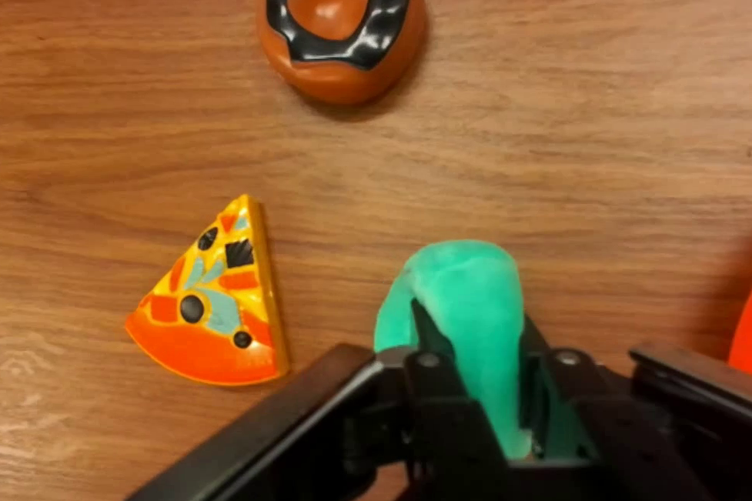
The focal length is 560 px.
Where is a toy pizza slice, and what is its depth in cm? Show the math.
Position in the image: (215, 307)
Edge pixels: (134, 309), (273, 285)
Size in the image = sqrt((273 - 134)**2 + (309 - 285)**2) = 141 px
Real size ~ 5.7 cm
Distance from the camera = focal length * real size / size in the image = 560 * 5.7 / 141 = 22.6 cm
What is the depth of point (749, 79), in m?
0.194
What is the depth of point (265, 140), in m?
0.232
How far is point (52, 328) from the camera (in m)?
0.251
